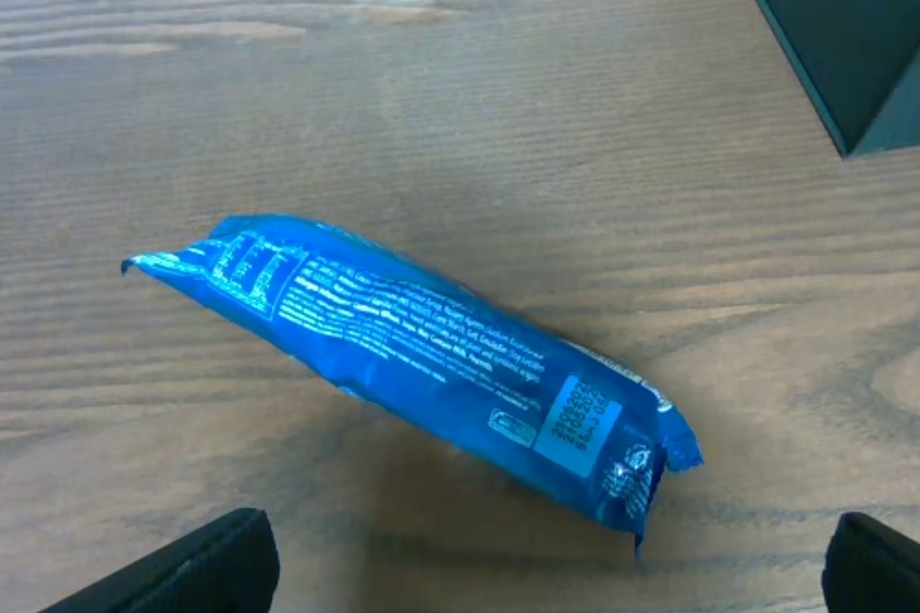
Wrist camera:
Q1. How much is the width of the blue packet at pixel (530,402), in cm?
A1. Something like 4.3 cm.

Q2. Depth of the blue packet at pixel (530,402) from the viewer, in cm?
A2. Around 16.5 cm.

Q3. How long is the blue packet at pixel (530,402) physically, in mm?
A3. close to 154 mm

